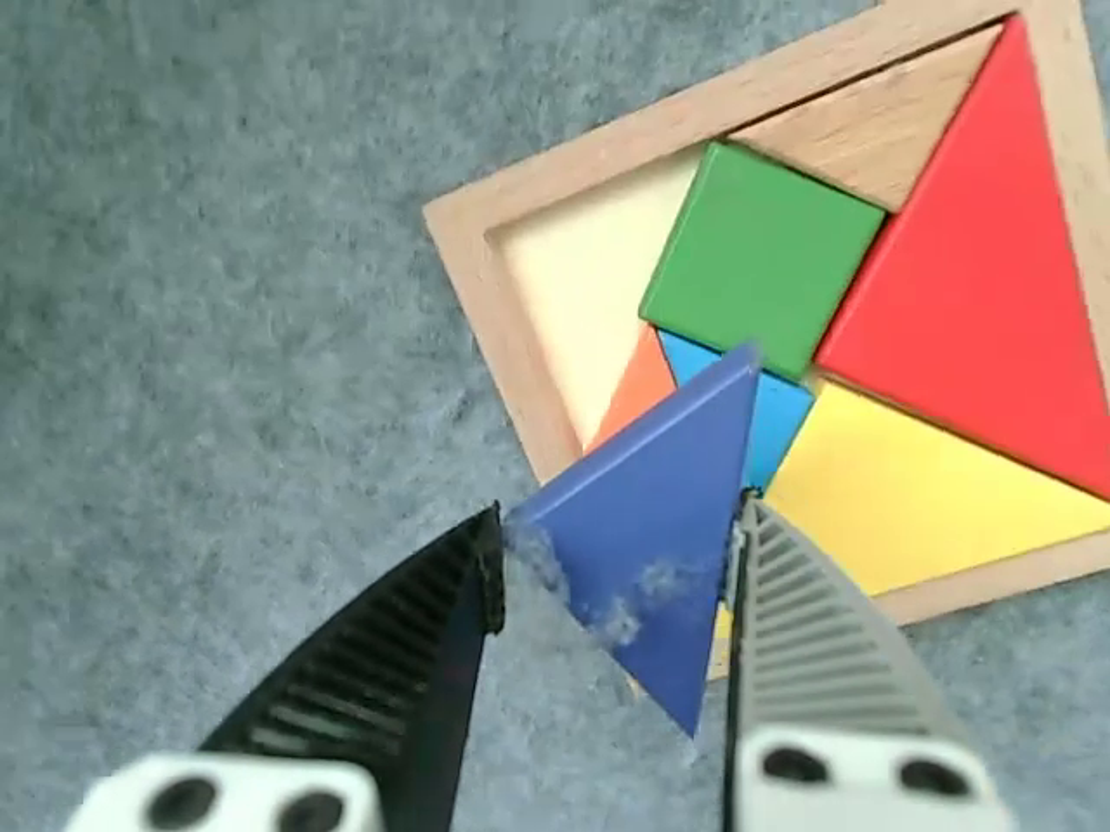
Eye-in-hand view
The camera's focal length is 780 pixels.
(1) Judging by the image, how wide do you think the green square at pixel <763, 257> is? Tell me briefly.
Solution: That'd be about 34mm.
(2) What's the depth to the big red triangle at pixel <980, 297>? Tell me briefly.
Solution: Maybe 148mm.
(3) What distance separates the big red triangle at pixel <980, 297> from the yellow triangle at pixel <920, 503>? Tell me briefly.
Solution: Estimated: 43mm.
